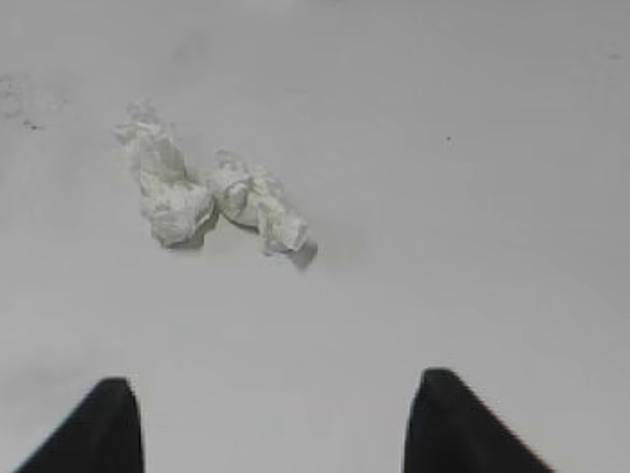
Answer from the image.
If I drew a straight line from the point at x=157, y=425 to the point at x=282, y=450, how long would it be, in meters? About 0.053 meters apart.
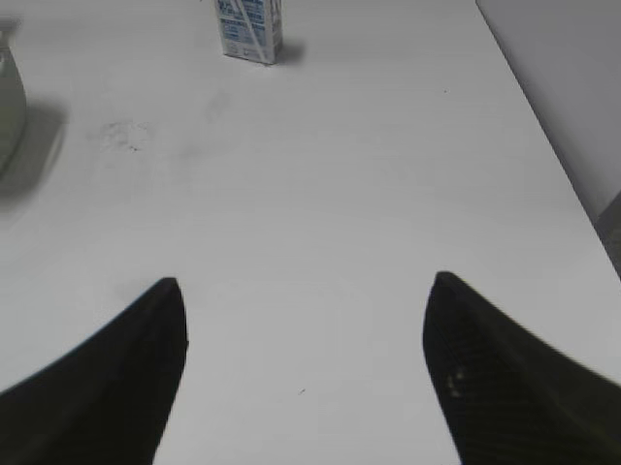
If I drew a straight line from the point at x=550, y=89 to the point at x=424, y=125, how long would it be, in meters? About 0.148 meters apart.
